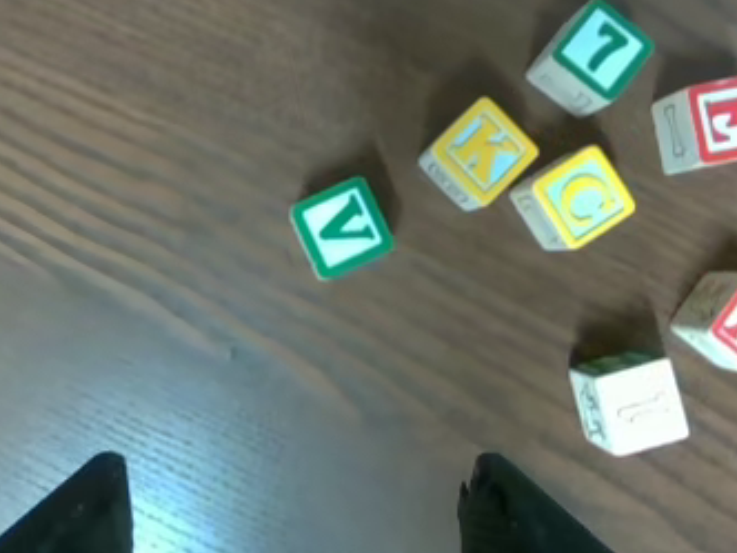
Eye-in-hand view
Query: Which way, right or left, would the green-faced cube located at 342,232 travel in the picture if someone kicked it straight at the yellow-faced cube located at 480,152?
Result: Right
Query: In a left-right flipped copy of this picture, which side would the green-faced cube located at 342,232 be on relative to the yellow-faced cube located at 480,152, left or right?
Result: Right
